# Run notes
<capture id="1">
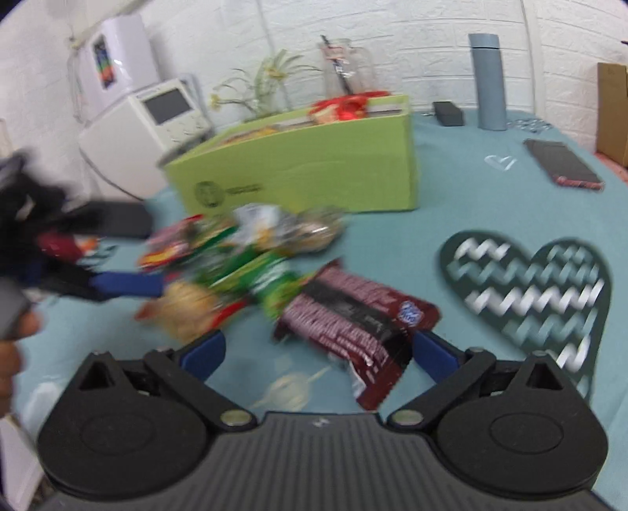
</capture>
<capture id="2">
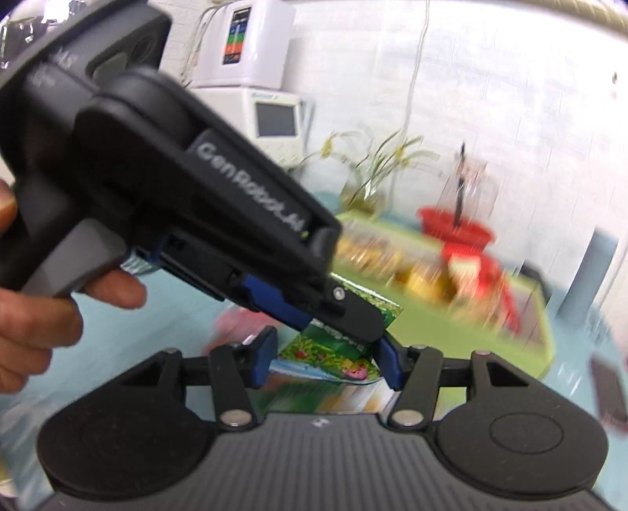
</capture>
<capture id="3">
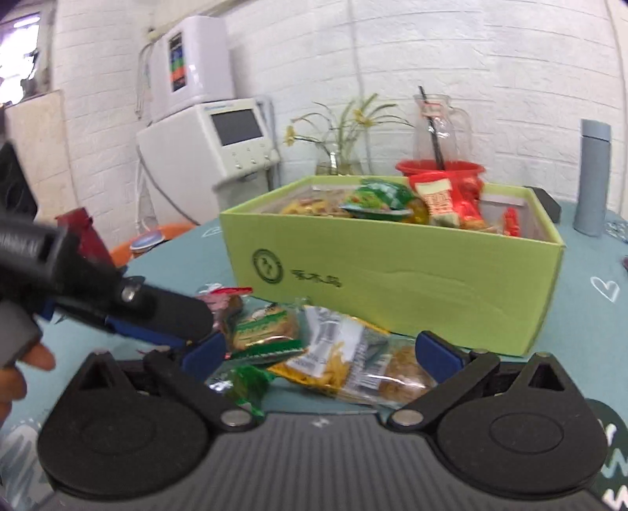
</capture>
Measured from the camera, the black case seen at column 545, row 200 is 409 mm away.
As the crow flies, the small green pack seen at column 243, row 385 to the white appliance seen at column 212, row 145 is 653 mm.
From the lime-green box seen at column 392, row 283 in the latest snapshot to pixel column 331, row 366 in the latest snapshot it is 73 mm.
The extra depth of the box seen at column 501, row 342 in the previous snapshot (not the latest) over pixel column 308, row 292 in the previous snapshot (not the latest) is 93 mm.
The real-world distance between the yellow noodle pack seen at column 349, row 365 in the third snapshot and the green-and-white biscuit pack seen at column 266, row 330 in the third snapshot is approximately 67 mm.
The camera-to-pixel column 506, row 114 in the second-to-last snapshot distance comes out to 530 mm.
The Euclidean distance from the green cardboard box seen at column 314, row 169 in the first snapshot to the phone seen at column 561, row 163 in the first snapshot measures 316 mm.
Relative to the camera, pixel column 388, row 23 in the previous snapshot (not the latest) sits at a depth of 590 mm.
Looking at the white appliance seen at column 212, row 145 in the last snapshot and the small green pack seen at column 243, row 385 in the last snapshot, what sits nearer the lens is the small green pack.
